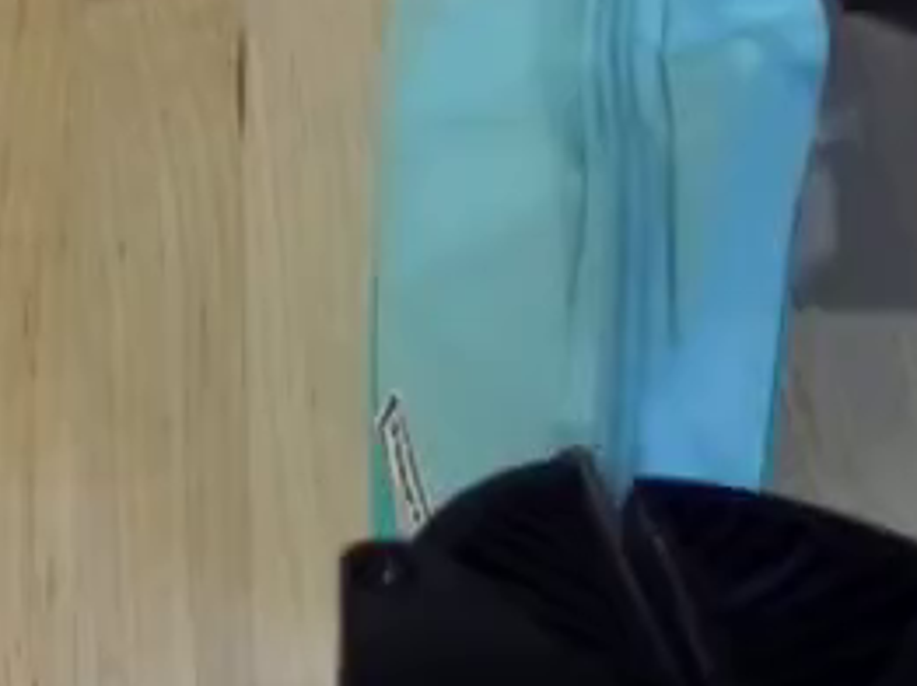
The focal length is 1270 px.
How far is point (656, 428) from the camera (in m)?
0.227
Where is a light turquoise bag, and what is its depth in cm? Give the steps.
Position in the image: (610, 40)
Edge pixels: (385, 134), (803, 170)
Size in pixels = √((803 - 385)² + (170 - 134)²) = 420 px
Real size ≈ 8.5 cm
Distance from the camera = focal length · real size / size in pixels = 1270 · 8.5 / 420 = 25.7 cm
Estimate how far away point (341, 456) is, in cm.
31.8
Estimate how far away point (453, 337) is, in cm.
24.6
